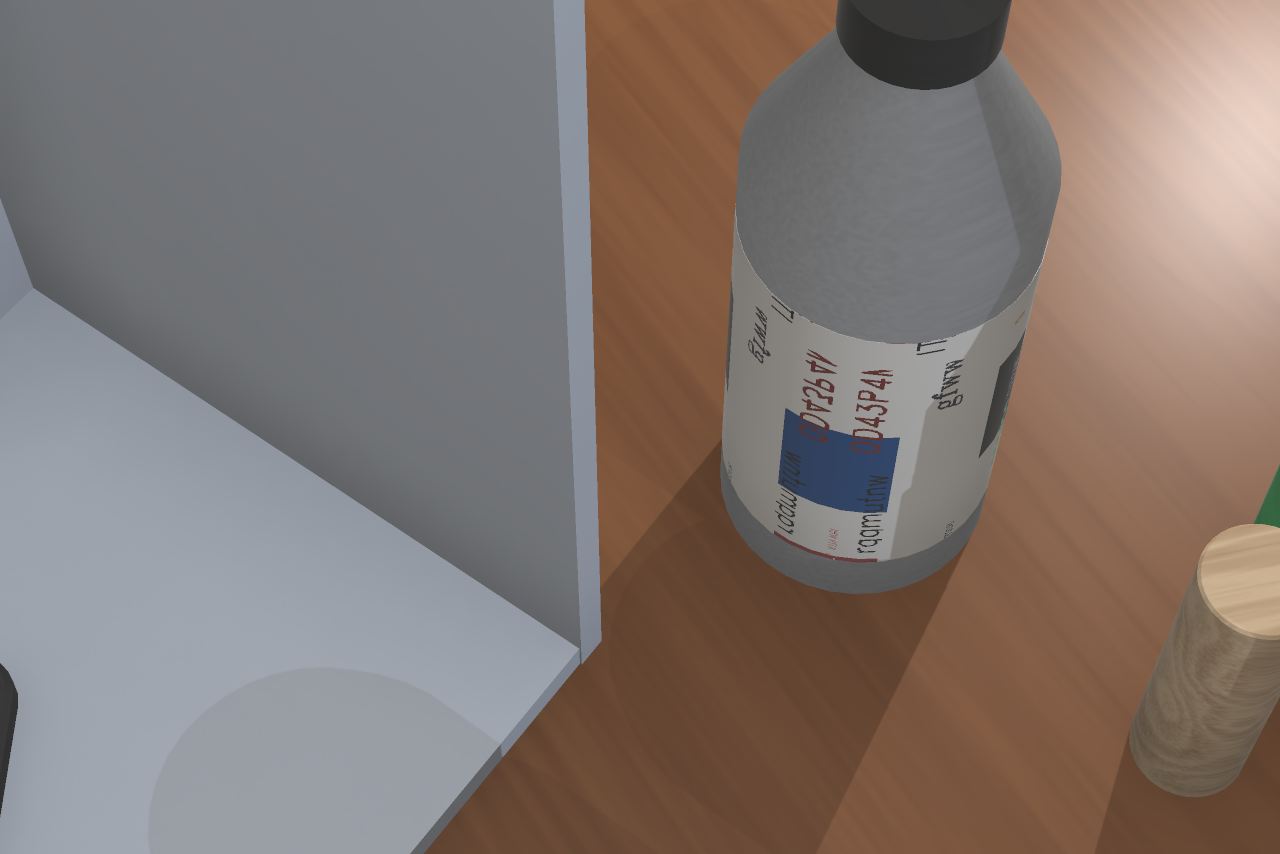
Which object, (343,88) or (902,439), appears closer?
(343,88)

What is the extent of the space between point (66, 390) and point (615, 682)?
0.484 ft

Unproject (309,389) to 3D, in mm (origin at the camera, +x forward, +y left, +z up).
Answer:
(518, 71, 8)

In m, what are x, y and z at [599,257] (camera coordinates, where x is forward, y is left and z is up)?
(0.594, 0.010, 0.042)

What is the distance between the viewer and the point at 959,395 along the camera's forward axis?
0.480 meters

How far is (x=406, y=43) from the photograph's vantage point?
0.386 metres

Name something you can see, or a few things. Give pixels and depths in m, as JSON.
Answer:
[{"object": "bottle", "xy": [881, 291], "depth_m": 0.445}]

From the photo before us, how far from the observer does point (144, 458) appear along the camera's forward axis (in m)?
0.555

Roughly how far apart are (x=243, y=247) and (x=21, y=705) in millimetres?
117

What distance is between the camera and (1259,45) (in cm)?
63.0

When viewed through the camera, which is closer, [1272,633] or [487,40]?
[487,40]

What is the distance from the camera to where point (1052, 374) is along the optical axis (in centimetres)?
57.6

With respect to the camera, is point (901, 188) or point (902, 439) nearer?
point (901, 188)

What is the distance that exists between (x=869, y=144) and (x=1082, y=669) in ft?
0.518

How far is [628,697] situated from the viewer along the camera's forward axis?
20.93 inches

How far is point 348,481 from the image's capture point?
0.543 m

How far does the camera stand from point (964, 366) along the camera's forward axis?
471 mm

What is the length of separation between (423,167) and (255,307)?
10.2cm
